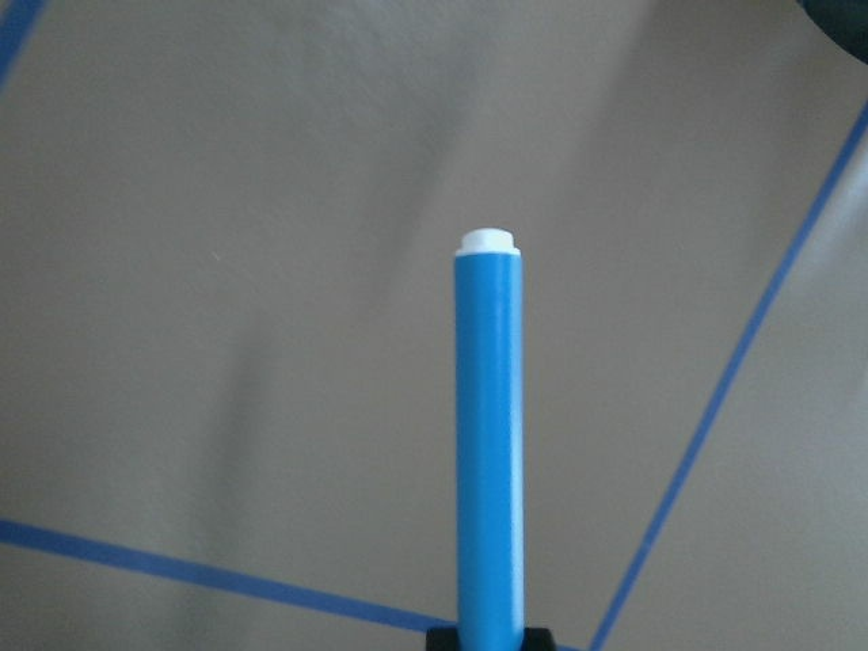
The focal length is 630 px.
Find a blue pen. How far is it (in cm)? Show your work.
Pixel: (486, 258)
Endpoints: (458, 439), (521, 439)
Size in pixels = 521 - 458 = 63 px
Physical size ≈ 1.4 cm
Distance = focal length × physical size / size in pixels = 630 × 1.4 / 63 = 14.0 cm
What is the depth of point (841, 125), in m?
0.38
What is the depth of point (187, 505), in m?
0.28
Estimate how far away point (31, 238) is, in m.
0.24
